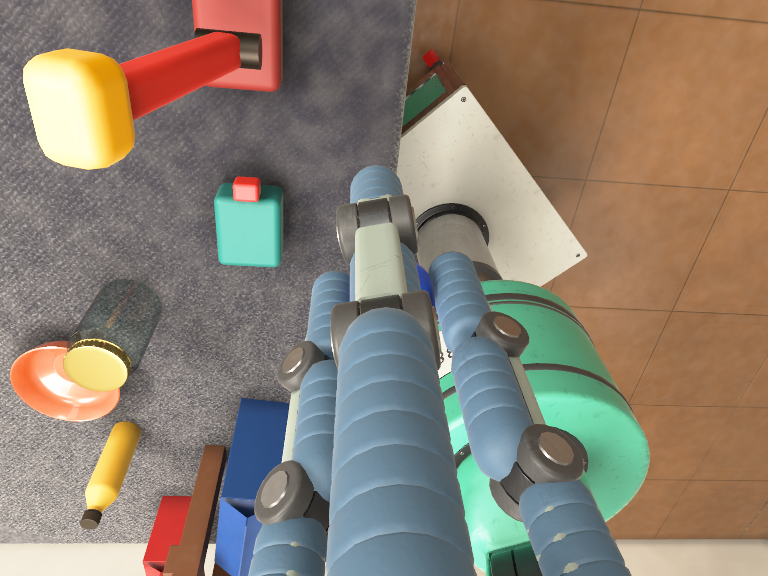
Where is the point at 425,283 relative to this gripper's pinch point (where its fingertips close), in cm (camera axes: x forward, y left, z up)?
(-0.1, -1.1, -0.4)

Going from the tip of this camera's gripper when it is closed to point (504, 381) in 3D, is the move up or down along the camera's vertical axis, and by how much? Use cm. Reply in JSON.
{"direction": "down", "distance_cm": 2.8}

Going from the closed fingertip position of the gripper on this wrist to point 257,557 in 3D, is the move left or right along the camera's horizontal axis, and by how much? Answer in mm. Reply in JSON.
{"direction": "left", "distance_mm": 28}

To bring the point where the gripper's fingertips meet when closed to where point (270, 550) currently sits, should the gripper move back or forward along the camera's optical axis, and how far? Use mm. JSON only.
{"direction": "back", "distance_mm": 60}

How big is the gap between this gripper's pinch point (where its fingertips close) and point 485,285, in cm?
72.2

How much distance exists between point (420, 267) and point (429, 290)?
0.035 ft

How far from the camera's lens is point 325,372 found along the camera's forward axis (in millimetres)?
149

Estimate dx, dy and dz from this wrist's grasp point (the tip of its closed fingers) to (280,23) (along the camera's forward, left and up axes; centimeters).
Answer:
(48.3, 12.4, 30.6)

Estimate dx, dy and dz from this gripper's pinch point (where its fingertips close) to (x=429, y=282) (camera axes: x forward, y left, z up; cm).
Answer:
(0.1, -1.3, -0.3)

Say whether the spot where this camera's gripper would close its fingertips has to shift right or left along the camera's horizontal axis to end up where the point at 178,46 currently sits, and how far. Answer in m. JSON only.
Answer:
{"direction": "left", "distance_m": 0.185}

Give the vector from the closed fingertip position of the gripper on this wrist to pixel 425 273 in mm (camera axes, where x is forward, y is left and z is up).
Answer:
(4, -12, 0)

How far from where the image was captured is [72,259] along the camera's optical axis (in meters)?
0.860

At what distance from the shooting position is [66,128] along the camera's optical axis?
36.7 centimetres

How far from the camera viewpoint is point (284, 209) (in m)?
0.835

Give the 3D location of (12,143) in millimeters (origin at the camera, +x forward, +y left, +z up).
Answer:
(756, 501, 195)

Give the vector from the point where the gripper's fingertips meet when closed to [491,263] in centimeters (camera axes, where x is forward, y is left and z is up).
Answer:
(96.7, -21.7, 4.5)

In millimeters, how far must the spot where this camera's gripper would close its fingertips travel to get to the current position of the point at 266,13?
576

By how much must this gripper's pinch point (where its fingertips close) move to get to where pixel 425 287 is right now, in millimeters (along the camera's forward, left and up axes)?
(-2, -11, -5)
